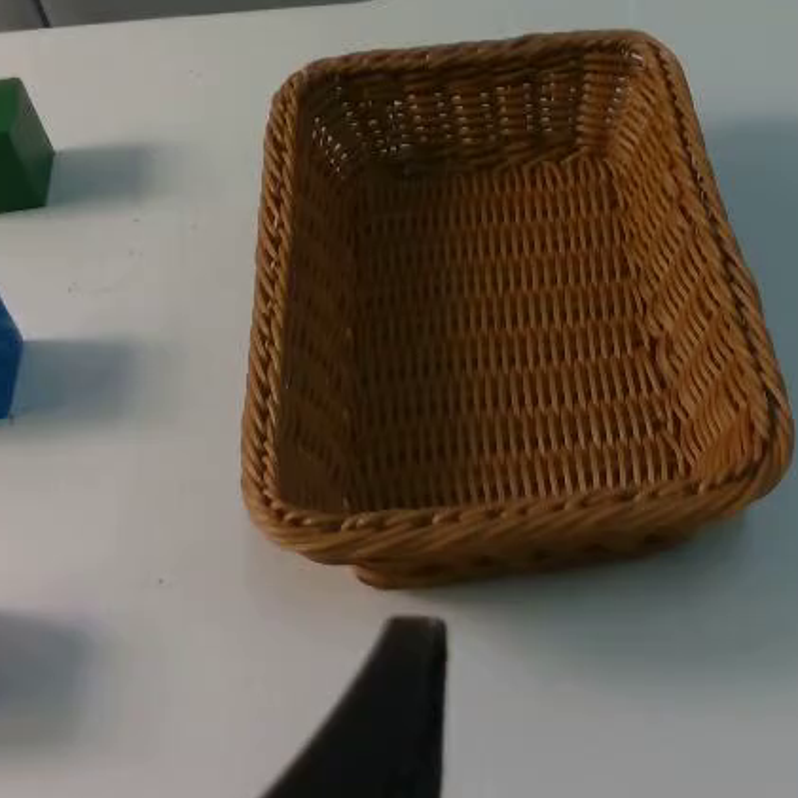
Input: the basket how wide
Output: 20 cm.
